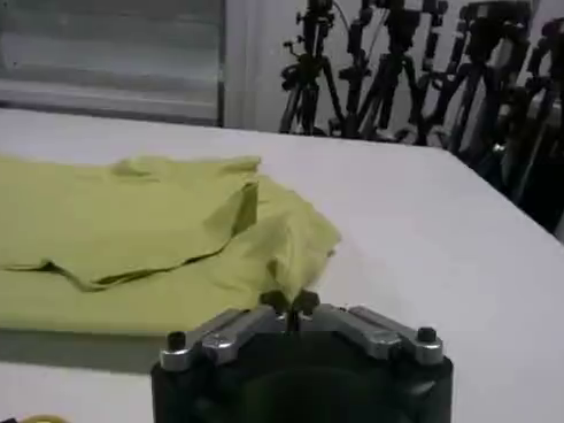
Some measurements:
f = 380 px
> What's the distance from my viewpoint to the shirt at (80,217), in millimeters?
~356 mm
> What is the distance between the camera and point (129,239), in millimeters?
~324 mm
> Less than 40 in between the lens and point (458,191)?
yes
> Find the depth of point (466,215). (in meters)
~0.440 m
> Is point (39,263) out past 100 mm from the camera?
yes
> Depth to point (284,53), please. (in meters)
~1.528 m
